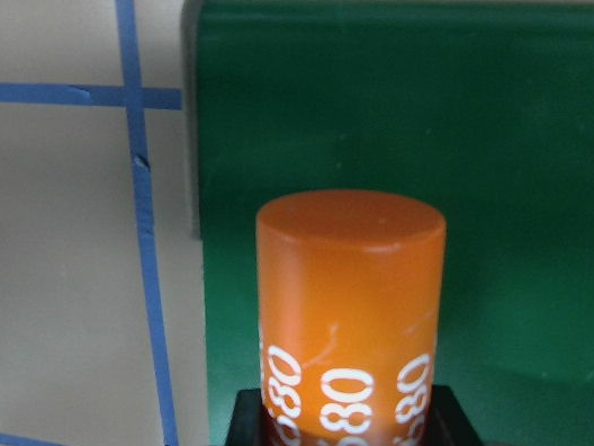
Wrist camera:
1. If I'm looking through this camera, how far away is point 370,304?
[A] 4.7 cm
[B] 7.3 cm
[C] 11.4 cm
C
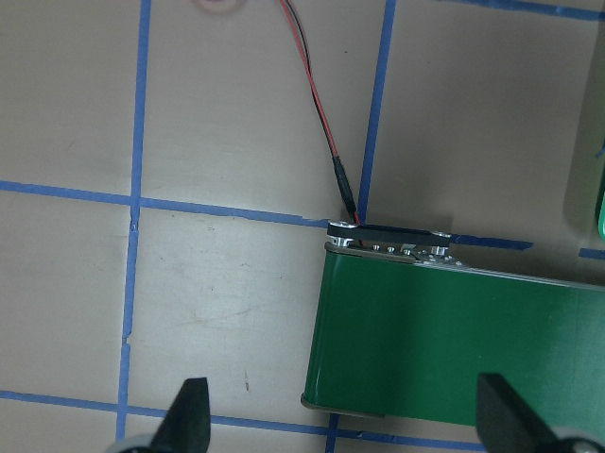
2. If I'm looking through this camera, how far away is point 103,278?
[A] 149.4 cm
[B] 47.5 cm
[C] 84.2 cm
B
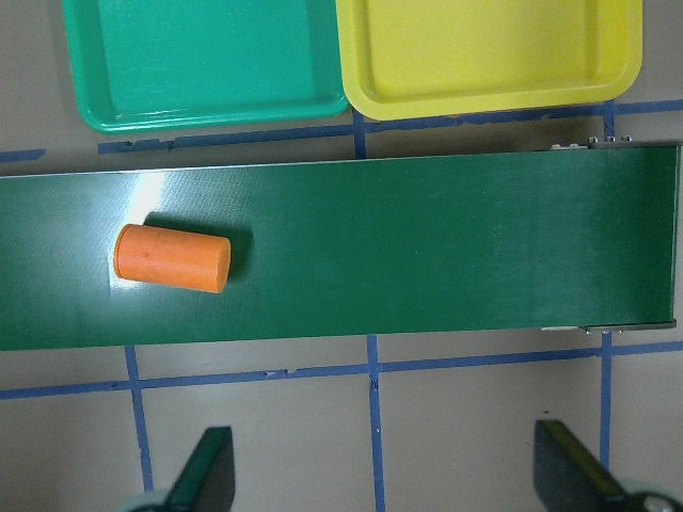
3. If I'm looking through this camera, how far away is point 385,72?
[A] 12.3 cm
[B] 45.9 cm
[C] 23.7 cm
B
